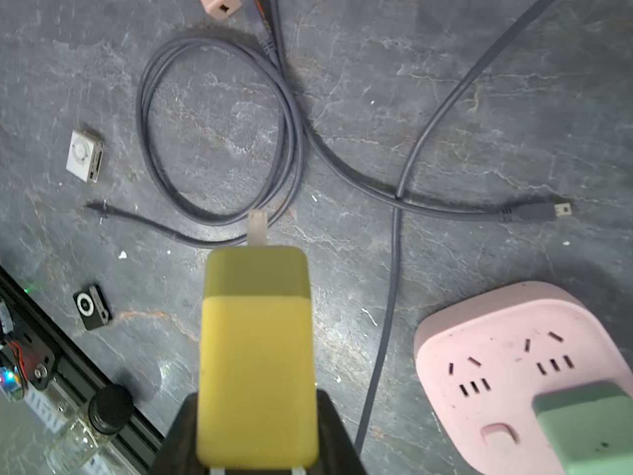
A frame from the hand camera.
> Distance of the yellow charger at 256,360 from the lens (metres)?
0.073 m
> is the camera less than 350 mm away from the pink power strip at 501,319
yes
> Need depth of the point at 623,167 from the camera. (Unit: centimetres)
21.2 cm
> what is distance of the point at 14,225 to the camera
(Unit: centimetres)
32.7 cm
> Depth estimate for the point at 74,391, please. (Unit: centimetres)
36.3 cm
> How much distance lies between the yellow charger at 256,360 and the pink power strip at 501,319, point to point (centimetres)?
18.3 cm
